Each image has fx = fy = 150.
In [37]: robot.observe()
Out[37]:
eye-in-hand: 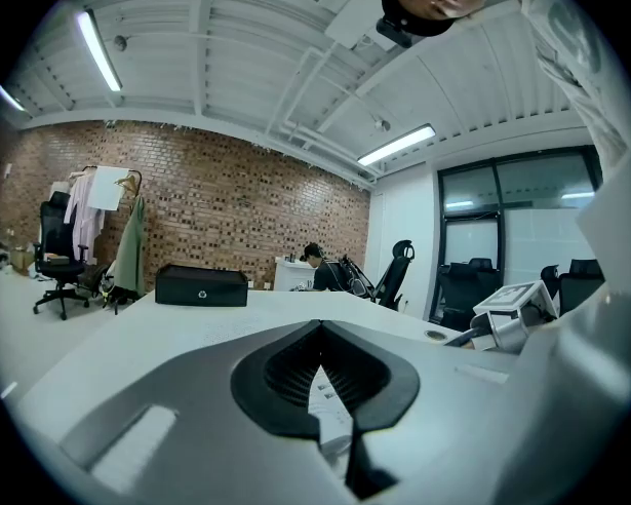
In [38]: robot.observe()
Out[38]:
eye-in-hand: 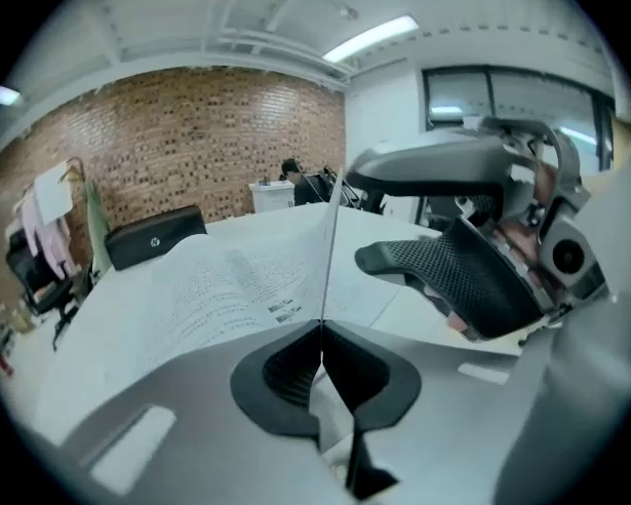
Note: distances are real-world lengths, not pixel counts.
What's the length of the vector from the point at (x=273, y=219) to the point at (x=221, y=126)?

6.1 feet

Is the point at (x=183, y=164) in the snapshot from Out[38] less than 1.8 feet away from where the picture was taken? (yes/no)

no

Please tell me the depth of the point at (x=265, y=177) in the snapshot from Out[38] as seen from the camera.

6.2 feet

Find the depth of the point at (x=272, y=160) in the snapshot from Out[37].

6.7 feet

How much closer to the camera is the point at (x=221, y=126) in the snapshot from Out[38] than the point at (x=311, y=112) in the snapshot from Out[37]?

1.1 feet

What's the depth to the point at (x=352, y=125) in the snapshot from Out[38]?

7.1 feet

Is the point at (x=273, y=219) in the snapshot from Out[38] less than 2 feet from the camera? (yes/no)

yes

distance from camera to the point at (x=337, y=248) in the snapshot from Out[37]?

8.8 feet

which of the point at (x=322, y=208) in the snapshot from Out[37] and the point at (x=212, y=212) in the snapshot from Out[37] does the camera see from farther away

the point at (x=322, y=208) in the snapshot from Out[37]

